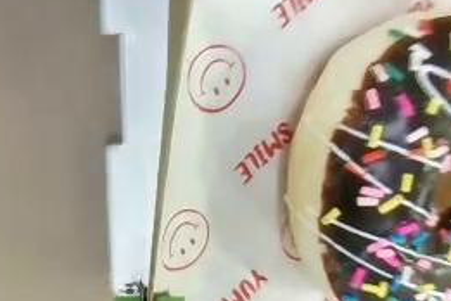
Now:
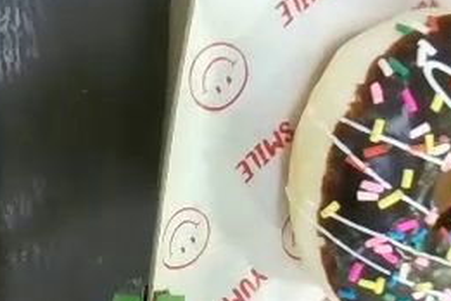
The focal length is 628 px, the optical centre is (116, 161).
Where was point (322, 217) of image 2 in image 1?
moved
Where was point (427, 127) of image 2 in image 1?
moved
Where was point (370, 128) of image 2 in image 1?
moved
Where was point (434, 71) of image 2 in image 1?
moved
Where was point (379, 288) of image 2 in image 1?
moved
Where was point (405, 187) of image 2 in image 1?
moved
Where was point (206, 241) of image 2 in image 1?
moved
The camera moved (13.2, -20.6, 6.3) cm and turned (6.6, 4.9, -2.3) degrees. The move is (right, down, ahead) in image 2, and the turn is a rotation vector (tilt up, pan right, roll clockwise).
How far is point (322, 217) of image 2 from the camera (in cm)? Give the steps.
Match in image 1: it moved, so can't triangulate
Depth ≈ 14.4 cm
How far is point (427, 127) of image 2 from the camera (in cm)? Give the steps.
Match in image 1: it moved, so can't triangulate
Depth ≈ 13.6 cm
